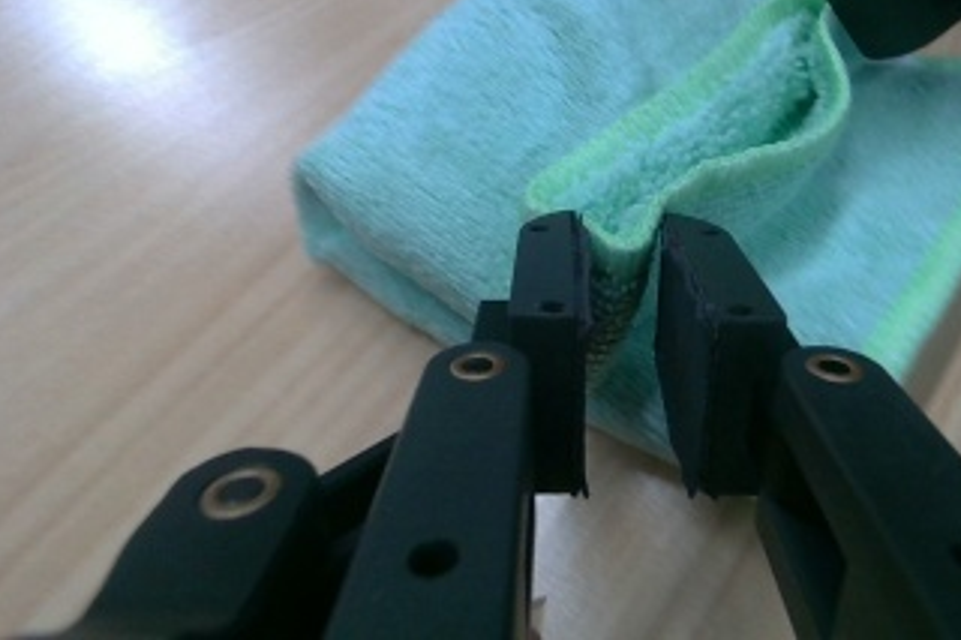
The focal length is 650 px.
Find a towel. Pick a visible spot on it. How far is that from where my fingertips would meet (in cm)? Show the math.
Where the fingertips would meet: at (634, 291), depth ≈ 11.2 cm
Towel: at (641, 82), depth ≈ 13.2 cm
Ahead = object depth - fingertip depth = 13.2 - 11.2 = 2.0 cm
Right of the fingertips ≈ 0.3 cm
Down from the fingertips ≈ -4.2 cm
Distance = √(ahead² + right² + down²) = √(2.0² + 0.3² + (-4.2)²) = 4.7 cm
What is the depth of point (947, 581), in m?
0.05
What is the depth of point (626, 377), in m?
0.10
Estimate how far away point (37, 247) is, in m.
0.17
